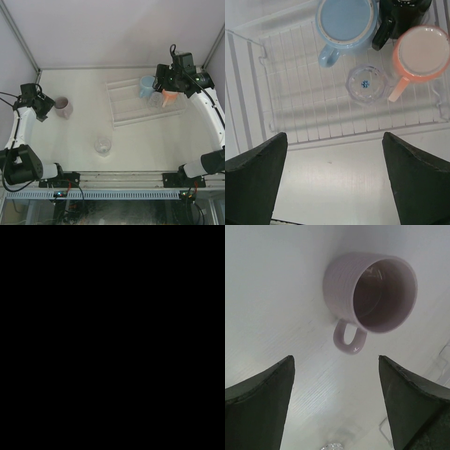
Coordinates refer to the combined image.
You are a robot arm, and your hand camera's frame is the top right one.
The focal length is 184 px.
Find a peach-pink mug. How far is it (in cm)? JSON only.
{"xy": [424, 49], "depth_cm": 26.3}
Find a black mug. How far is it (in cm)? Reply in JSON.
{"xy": [397, 13], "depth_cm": 26.5}
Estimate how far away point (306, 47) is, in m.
0.442
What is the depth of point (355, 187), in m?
0.442
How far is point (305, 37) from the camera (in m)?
0.442
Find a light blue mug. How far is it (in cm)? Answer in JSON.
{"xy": [344, 21], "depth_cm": 28.9}
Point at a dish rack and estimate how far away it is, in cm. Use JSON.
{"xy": [279, 93], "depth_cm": 46.9}
